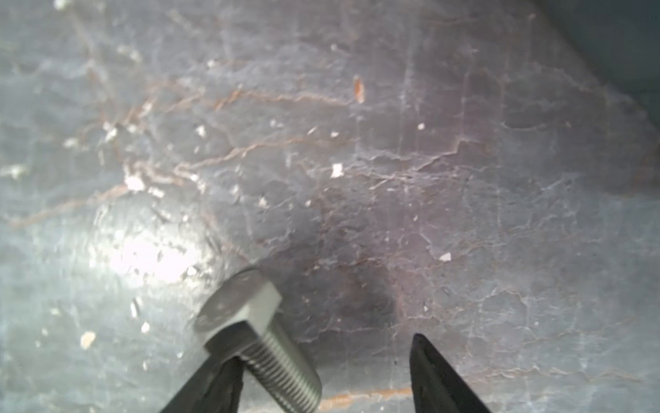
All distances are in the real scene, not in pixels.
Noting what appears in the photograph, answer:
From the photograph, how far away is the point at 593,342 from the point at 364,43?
0.16 m

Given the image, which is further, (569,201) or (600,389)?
(600,389)

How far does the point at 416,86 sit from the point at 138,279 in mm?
111

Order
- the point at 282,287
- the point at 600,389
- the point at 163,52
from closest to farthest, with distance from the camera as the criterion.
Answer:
the point at 163,52
the point at 282,287
the point at 600,389

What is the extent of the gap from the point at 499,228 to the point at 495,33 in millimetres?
64

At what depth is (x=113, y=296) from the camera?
89 millimetres

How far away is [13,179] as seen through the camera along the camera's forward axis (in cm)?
7.8

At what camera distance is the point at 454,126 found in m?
0.09

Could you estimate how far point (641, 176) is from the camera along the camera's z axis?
0.353ft

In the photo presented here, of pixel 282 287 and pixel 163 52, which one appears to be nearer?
pixel 163 52

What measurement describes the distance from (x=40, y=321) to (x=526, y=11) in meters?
0.19

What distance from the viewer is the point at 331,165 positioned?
9.0cm

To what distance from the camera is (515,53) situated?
0.297 ft

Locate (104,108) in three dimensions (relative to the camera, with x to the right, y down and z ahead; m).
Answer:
(-0.067, -0.027, 0.077)

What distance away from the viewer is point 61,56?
73 mm

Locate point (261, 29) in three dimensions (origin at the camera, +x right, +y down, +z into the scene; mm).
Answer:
(-20, -50, 78)

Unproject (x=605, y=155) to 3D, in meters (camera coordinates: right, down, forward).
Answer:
(0.106, -0.018, 0.103)

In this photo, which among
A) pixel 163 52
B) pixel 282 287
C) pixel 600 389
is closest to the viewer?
pixel 163 52

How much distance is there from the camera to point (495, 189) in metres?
0.10

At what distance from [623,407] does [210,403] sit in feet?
0.63

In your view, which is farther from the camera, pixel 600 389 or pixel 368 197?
pixel 600 389

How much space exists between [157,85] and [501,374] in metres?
0.17

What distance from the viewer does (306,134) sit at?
8.7cm
